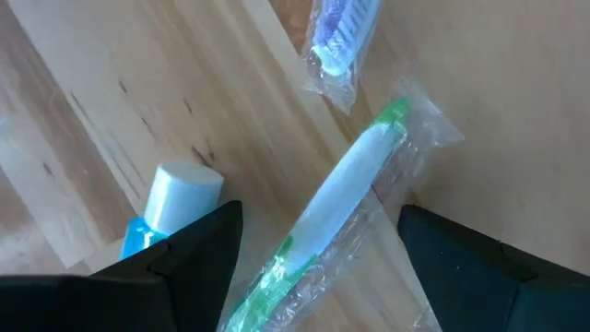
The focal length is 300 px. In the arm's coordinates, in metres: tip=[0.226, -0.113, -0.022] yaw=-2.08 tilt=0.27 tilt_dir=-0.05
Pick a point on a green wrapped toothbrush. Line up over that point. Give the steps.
Green wrapped toothbrush: at (322, 226)
Going straight down, the gripper lands at: (324, 220)
Gap right in the picture ≈ 0.000 m
Gap up in the picture ≈ 0.004 m
Picture right, in the arm's axes = (cos(yaw), sin(yaw)) = (cos(-2.08), sin(-2.08)) = (-0.487, -0.873)
Picture up, in the arm's axes = (-sin(yaw), cos(yaw)) = (0.873, -0.487)
Move = gap right · picture right + gap up · picture up = 0.000 · (-0.487, -0.873) + 0.004 · (0.873, -0.487) = (0.003, -0.002) m
Goal = tip + move = (0.226, -0.113) + (0.003, -0.002) = (0.229, -0.115) m
Length of the move = √(0.003² + (-0.002)²) = 0.004 m
Already lined up (within 0.02 m)? 0.004 < 0.02, so yes
